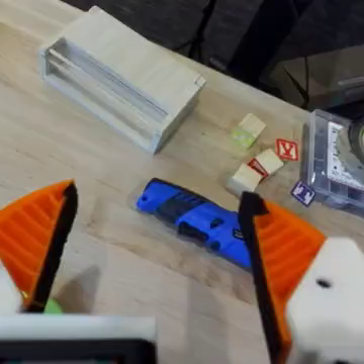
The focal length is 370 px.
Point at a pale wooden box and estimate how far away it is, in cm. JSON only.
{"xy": [121, 75], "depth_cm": 45.3}
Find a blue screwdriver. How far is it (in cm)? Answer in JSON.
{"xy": [196, 221], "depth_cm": 40.5}
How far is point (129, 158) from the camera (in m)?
0.463
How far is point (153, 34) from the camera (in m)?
1.839
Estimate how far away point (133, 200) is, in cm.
44.0
